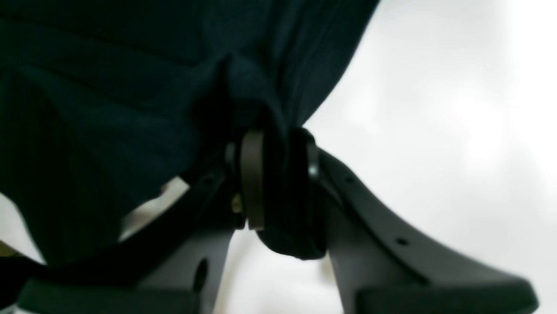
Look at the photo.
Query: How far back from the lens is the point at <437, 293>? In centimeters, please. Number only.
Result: 3.9
